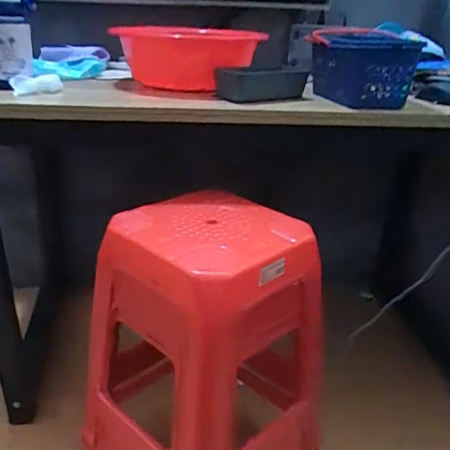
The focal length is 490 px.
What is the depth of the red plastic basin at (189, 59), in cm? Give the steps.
Edges: (107, 31), (269, 38)
Real span ~ 35.5 cm
Span in the image = sqrt((269 - 107)**2 + (38 - 31)**2) = 162 px
Depth = focal length * real span / span in the image = 490 * 35.5 / 162 = 107.4 cm
